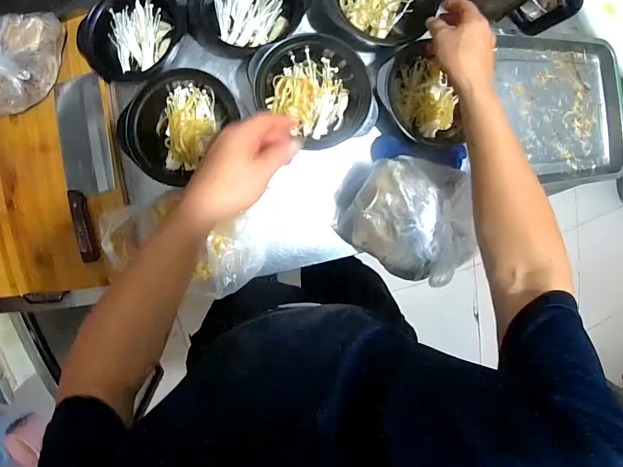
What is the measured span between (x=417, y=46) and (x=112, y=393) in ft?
2.116

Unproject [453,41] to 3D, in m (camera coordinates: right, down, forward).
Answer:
(0.174, -0.222, 0.414)

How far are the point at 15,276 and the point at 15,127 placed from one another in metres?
0.281

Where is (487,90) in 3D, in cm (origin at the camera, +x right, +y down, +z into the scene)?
(20.7, -15.7, 40.9)

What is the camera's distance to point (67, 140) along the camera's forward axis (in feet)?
1.910

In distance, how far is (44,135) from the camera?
56.8cm

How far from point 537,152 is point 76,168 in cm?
84.6

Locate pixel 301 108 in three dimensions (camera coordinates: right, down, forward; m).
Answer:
(-0.014, -0.189, 0.587)

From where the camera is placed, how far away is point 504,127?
1.322 feet

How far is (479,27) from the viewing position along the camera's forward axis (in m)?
0.410

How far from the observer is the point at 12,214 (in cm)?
58.4

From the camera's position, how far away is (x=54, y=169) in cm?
57.5

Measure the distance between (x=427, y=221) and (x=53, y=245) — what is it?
612 millimetres

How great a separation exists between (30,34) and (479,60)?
0.653 m

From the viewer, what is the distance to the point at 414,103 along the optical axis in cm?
60.0

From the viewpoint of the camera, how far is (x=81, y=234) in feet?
1.918

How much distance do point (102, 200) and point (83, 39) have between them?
0.268 meters

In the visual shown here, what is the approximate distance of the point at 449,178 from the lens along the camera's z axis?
20.90 inches
